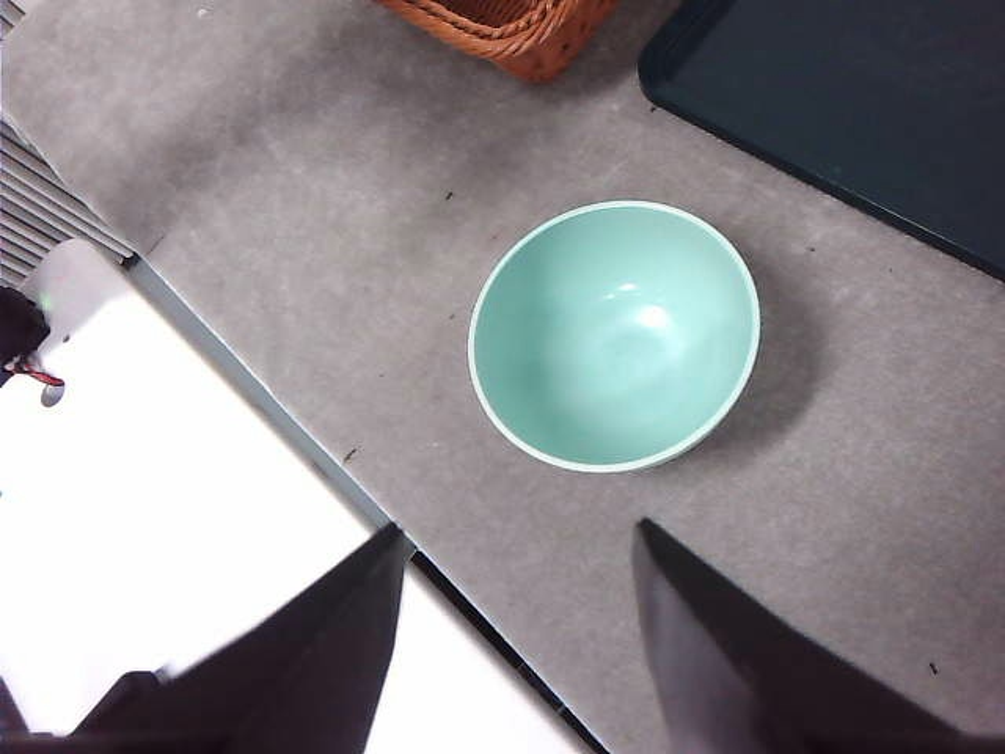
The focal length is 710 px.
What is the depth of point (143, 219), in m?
0.48
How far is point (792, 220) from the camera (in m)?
0.34
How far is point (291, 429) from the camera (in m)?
0.39
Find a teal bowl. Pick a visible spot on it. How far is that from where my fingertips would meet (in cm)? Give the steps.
Where the fingertips would meet: at (520, 545), depth ≈ 12.3 cm
Teal bowl: at (616, 322), depth ≈ 33.9 cm
Forward = object depth − fingertip depth = 33.9 − 12.3 = 21.6 cm
Right of the fingertips ≈ 4.8 cm
Down from the fingertips ≈ -5.5 cm
Distance = √(forward² + right² + down²) = √(21.6² + 4.8² + (-5.5)²) = 22.8 cm
